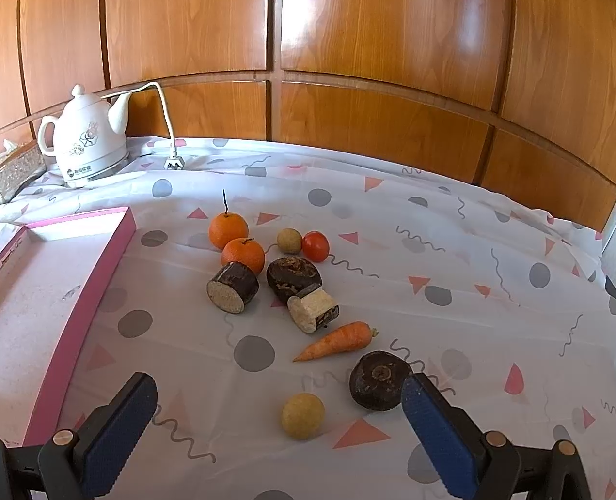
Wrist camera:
In camera coordinates, pixel (x=288, y=145) has a depth of 19.7in.
Pixel (x=189, y=414) sits 6.2in from the camera.
The distance between the camera and pixel (x=369, y=178) comes out to 15.6in.
The camera depth at pixel (x=347, y=420) is 6.6in.
In the depth comparison of pixel (x=151, y=361) and pixel (x=141, y=241), the closer one is pixel (x=151, y=361).
The actual distance between pixel (x=141, y=241) and pixel (x=151, y=361) is close to 6.3in.
Looking through the camera, pixel (x=339, y=416) is about 6.7in away.
